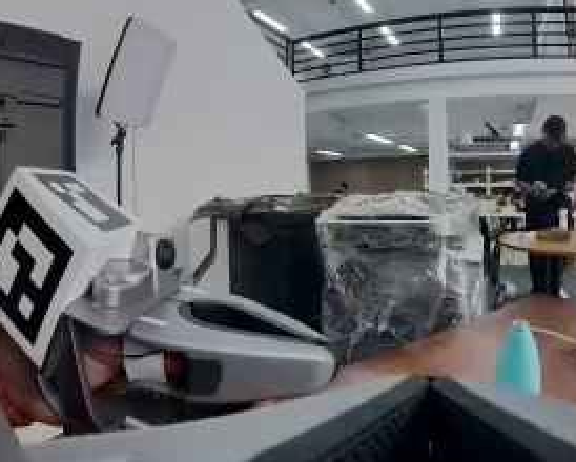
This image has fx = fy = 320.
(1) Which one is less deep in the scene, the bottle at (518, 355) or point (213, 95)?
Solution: Of point (213, 95) and the bottle at (518, 355), the one nearer the lens is the bottle at (518, 355).
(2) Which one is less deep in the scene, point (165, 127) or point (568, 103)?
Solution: Of point (568, 103) and point (165, 127), the one nearer the lens is point (165, 127).
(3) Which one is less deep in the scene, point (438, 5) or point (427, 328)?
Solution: Of point (427, 328) and point (438, 5), the one nearer the lens is point (427, 328).
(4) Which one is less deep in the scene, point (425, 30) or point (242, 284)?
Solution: Of point (242, 284) and point (425, 30), the one nearer the lens is point (242, 284).
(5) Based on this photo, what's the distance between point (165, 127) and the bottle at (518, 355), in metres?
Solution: Taking depth into account, point (165, 127) and the bottle at (518, 355) are 1.76 meters apart.
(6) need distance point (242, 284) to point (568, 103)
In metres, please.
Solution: The actual distance between point (242, 284) and point (568, 103) is close to 4.48 meters.
